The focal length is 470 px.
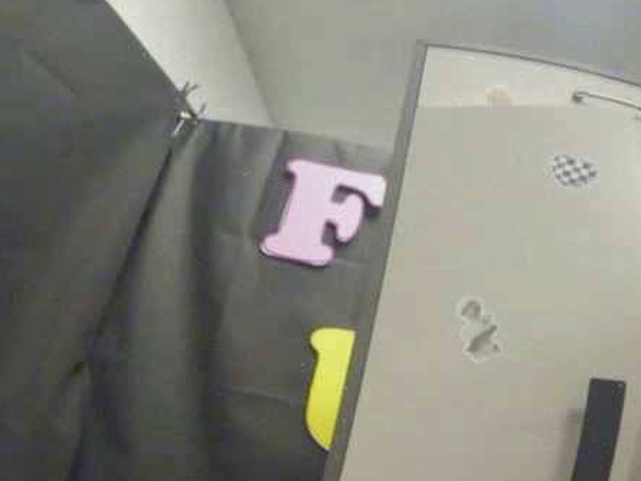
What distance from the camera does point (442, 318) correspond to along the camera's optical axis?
41.7 centimetres

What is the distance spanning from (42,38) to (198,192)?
675mm

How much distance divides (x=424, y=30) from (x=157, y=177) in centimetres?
172.9

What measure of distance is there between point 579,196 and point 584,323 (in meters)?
0.157

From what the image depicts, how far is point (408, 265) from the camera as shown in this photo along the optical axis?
458 millimetres

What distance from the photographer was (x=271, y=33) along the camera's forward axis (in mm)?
2455

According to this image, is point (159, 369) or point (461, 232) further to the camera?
point (159, 369)

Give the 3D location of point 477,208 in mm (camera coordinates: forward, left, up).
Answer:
(464, -163, 44)

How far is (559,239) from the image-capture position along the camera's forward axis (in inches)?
16.37

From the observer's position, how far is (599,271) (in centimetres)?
38.7

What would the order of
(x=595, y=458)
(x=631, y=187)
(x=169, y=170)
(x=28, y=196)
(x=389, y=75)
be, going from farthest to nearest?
1. (x=389, y=75)
2. (x=169, y=170)
3. (x=28, y=196)
4. (x=631, y=187)
5. (x=595, y=458)

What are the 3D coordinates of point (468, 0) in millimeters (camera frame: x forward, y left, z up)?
(1922, -704, 1406)

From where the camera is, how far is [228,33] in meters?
2.219

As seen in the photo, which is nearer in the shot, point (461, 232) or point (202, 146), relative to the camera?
point (461, 232)

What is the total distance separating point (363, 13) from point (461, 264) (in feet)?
7.431

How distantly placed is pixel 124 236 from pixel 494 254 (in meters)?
1.024

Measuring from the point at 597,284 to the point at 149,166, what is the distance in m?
1.235

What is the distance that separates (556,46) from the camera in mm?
2008

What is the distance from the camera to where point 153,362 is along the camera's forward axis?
1.013 metres

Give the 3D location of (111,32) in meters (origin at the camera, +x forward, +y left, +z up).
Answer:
(1.074, 0.565, 0.697)

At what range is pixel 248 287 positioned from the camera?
44.37 inches

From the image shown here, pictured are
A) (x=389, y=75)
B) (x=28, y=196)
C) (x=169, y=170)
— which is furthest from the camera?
(x=389, y=75)

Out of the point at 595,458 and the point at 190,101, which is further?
the point at 190,101
